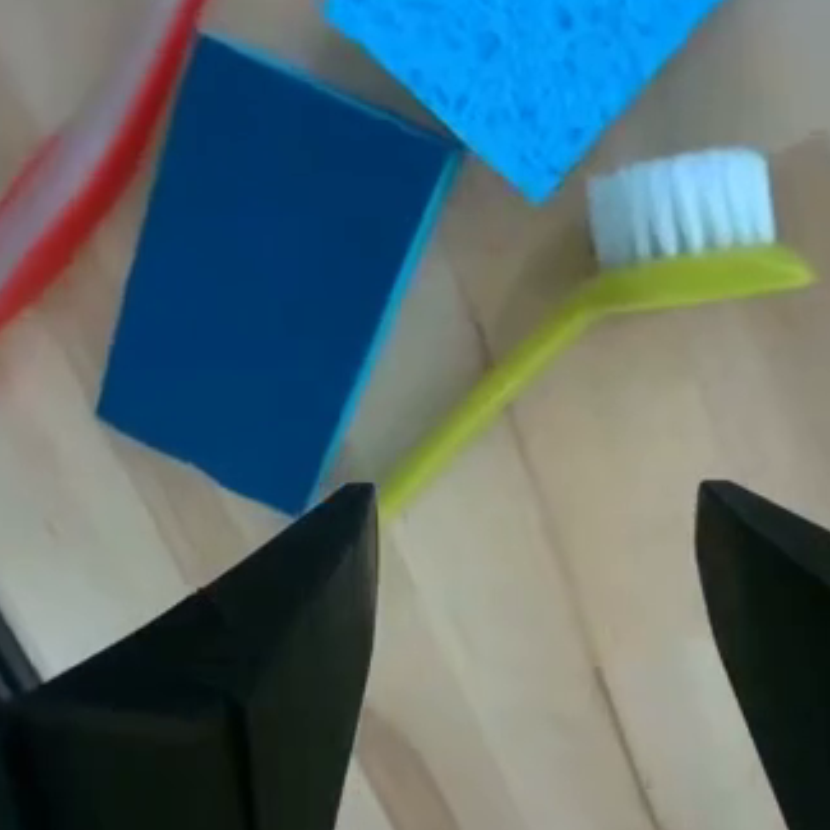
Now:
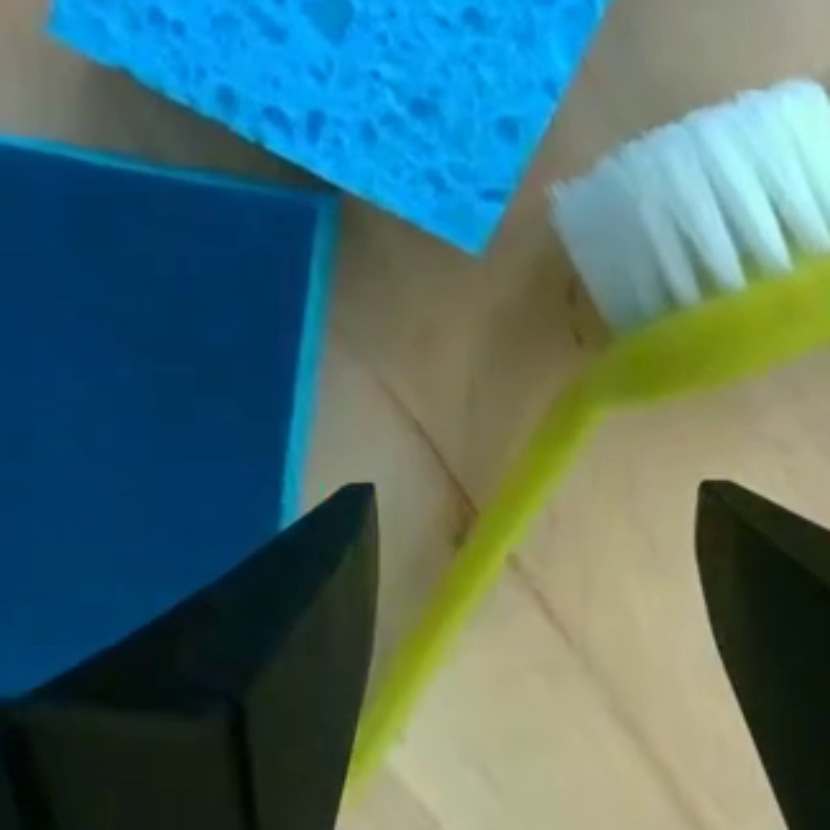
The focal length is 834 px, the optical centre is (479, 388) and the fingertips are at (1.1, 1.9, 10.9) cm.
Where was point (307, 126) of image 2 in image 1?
[456, 104]
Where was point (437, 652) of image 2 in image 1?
[438, 462]
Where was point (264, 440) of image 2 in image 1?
[370, 302]
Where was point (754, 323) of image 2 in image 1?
[673, 277]
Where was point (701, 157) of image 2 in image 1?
[670, 177]
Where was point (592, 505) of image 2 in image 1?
[566, 386]
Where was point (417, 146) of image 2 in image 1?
[517, 133]
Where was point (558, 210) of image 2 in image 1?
[589, 192]
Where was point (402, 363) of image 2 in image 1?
[473, 265]
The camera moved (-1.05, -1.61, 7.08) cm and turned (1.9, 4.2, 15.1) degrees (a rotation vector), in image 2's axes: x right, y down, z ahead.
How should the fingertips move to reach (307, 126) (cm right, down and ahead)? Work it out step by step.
In image 1: (456, 104)
Lens distortion: small
Corrected for the turn = (456, 104) rotated by (-1.9, -4.2, -15.1) degrees = (326, 156)
Parallax in y = 156 − 126 = 30 px
Pixels from centre = 156 − 388 = -232 px
Depth = (focal length × move down − pixels from centre × move ahead) / parallax = (834 × (-1.61) − (-232) × 7.08) / 30 = (-1342.74 − (-1642.56)) / 30 = 299.82 / 30 = 10.0 cm
Right of the camera = (x − centre x) × depth / focal length = (307 − 479) × 10.0 / 834 = -2.1 cm
Down from the camera = (y − centre y) × depth / focal length = (126 − 388) × 10.0 / 834 = -3.1 cm
Offset = (right, down, depth) − fingertips = (-2.1, -3.1, 10.0) − (1.1, 1.9, 10.9) = (-3.2, -5.0, -0.9) cm
Is that point where the fingertips would close? no
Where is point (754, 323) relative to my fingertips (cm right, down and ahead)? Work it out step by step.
In image 1: (673, 277)
Lens distortion: small
Corrected for the turn = (673, 277) rotated by (-1.9, -4.2, -15.1) degrees = (578, 268)
Parallax in x = 578 − 754 = -176 px
Pixels from centre = 578 − 479 = 99 px
Depth = (focal length × move right − pixels from centre × move ahead) / parallax = (834 × (-1.05) − 99 × 7.08) / (-176) = (-875.7 − 700.92) / (-176) = -1576.62 / (-176) = 9.0 cm
Right of the camera = (x − centre x) × depth / focal length = (754 − 479) × 9.0 / 834 = 3.0 cm
Down from the camera = (y − centre y) × depth / focal length = (323 − 388) × 9.0 / 834 = -0.7 cm
Offset = (right, down, depth) − fingertips = (3.0, -0.7, 9.0) − (1.1, 1.9, 10.9) = (1.9, -2.6, -1.9) cm
Is that point where the fingertips would close? no
